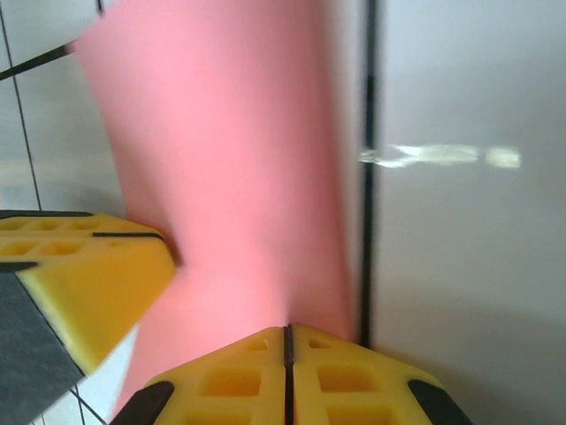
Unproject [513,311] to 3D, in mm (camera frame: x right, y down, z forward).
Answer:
(40, 17, 60)

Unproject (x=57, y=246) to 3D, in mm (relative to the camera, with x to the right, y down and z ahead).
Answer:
(-68, 9, 105)

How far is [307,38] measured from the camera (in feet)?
0.242

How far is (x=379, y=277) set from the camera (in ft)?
0.246

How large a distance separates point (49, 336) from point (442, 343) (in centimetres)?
9.7

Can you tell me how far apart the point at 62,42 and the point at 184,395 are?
0.489 feet

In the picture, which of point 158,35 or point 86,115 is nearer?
point 158,35

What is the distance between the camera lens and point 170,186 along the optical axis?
0.115 metres

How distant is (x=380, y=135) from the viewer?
6.8 centimetres

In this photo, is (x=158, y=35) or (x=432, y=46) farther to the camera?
(x=158, y=35)

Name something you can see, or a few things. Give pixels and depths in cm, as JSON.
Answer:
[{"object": "blurred pink sheet", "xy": [230, 159], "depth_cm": 9.5}]

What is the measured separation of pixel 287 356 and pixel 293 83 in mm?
60

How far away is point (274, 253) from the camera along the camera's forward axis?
0.303ft

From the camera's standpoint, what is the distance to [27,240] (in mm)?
105

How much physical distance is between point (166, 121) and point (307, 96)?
5.3 cm

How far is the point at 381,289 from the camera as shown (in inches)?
2.97

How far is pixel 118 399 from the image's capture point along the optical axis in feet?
0.609

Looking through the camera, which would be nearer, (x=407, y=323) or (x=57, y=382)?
(x=407, y=323)
